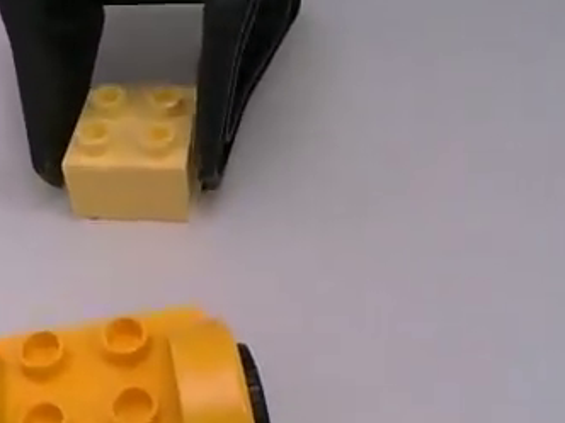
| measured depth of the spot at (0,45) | 9.8 inches. |
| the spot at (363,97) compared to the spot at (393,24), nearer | The spot at (363,97). |
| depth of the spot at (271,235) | 7.1 inches. |
